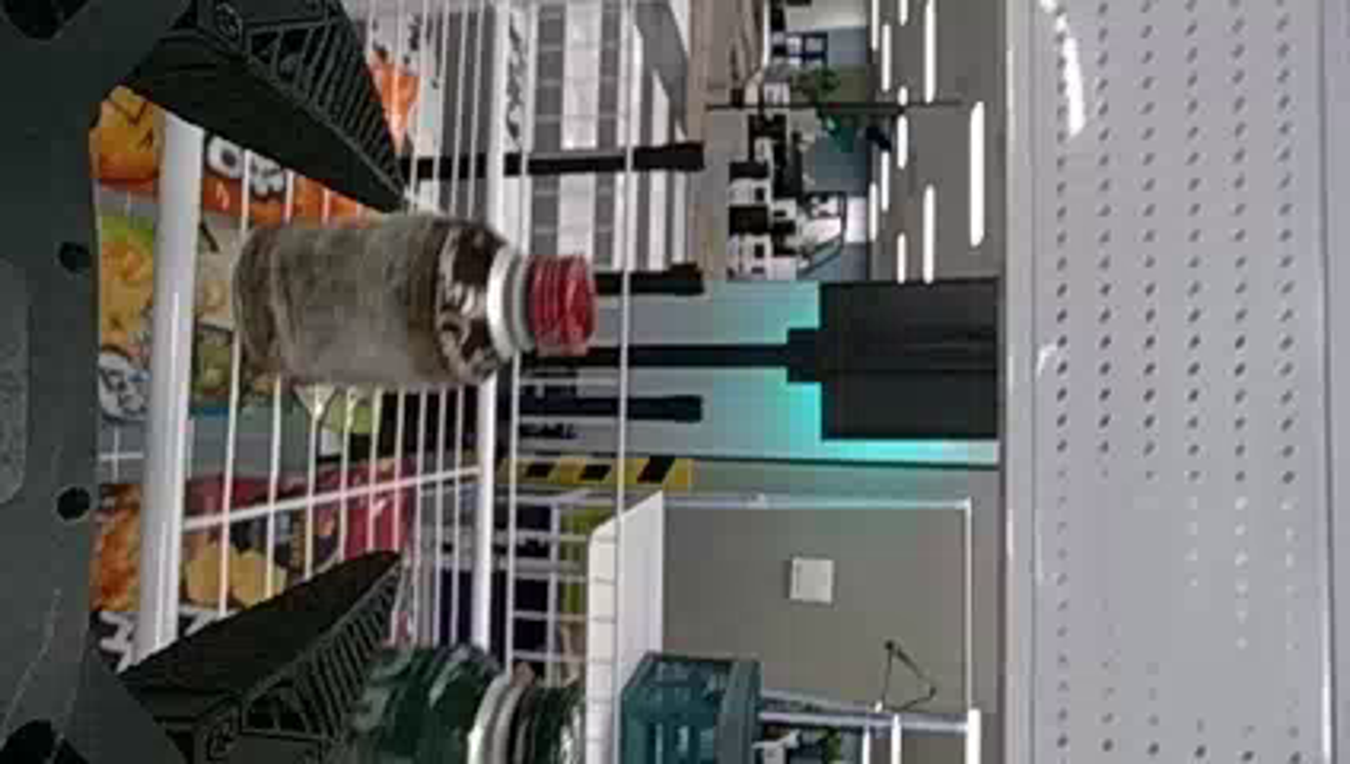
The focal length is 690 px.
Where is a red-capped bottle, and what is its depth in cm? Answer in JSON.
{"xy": [358, 300], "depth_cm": 25.2}
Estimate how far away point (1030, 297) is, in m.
0.422
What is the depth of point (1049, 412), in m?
0.417
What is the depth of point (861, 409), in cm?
141.2
